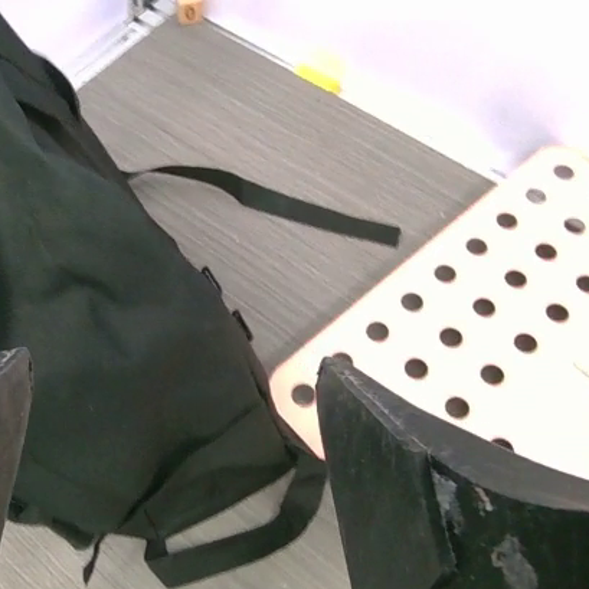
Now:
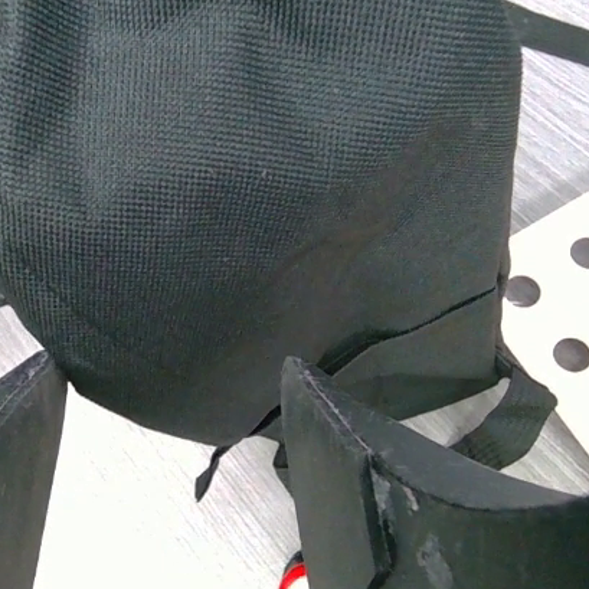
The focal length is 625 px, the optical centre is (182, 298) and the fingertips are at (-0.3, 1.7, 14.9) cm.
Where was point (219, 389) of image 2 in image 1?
[101, 482]
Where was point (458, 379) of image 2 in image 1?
[266, 465]
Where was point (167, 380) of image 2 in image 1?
[61, 481]
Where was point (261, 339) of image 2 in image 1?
[117, 451]
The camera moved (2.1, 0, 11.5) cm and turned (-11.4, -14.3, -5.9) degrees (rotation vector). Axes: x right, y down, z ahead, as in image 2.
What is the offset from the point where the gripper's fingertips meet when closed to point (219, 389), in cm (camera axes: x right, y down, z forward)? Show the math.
Match in image 1: (101, 482)
Lens distortion: small
Without the rotation = (101, 482) rotated by (11.4, 14.3, 5.9) degrees = (247, 351)
Shift in y = 351 - 389 = -38 px
Pixels from centre = 351 - 298 = 53 px
Depth = (focal length * move down - pixels from centre * move ahead) / shift = (625 * 0 - 53 * 11.5) / (-38) = (0 - 609.5) / (-38) = -609.5 / (-38) = 16.0 cm
Right of the camera = (x - centre x) * depth / focal length = (219 - 182) * 16.0 / 625 = 0.9 cm
Down from the camera = (y - centre y) * depth / focal length = (389 - 298) * 16.0 / 625 = 2.3 cm
From the fingertips = (right, down, depth) - fingertips = (0.9, 2.3, 16.0) - (-0.3, 1.7, 14.9) = (1.2, 0.6, 1.1) cm
Would closing now pinch that exact spot? maybe
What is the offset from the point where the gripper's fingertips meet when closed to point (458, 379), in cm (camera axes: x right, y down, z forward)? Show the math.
Match in image 1: (266, 465)
Lens distortion: small
Without the rotation = (266, 465) rotated by (11.4, 14.3, 5.9) degrees = (416, 359)
Shift in x = 416 - 458 = -42 px
Pixels from centre = 416 - 182 = 234 px
Depth = (focal length * move right - pixels from centre * move ahead) / shift = (625 * 2.1 - 234 * 11.5) / (-42) = (1312.5 - 2691) / (-42) = -1378.5 / (-42) = 32.8 cm
Right of the camera ~ 14.7 cm
Down from the camera ~ 4.3 cm
From the fingertips = (right, down, depth) - fingertips = (14.7, 4.3, 32.8) - (-0.3, 1.7, 14.9) = (15.0, 2.6, 17.9) cm
Would closing now pinch that exact spot? no
